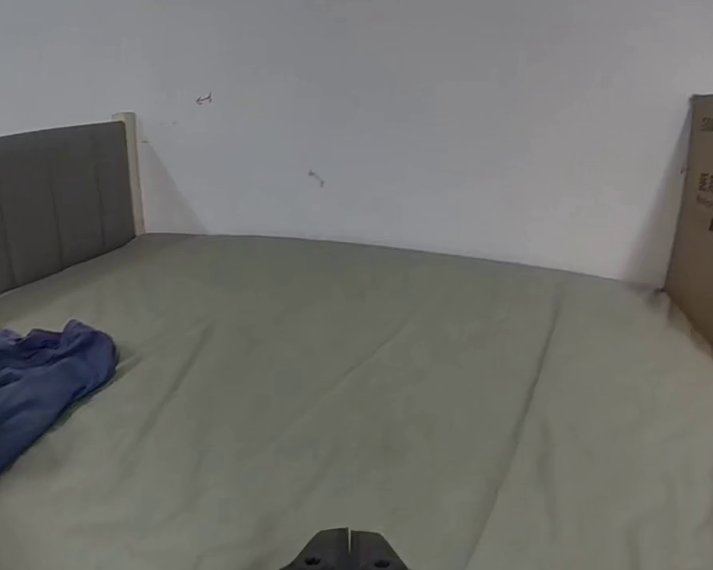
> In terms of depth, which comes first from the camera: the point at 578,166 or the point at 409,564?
The point at 409,564 is the nearer one.
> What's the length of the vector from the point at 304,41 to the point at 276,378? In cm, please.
About 92.9 centimetres, straight-line.
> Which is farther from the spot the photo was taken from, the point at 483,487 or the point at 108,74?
It's the point at 108,74.
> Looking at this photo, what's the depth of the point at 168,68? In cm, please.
Maybe 119.5 centimetres.
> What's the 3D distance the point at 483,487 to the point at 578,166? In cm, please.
Around 90.3 centimetres.
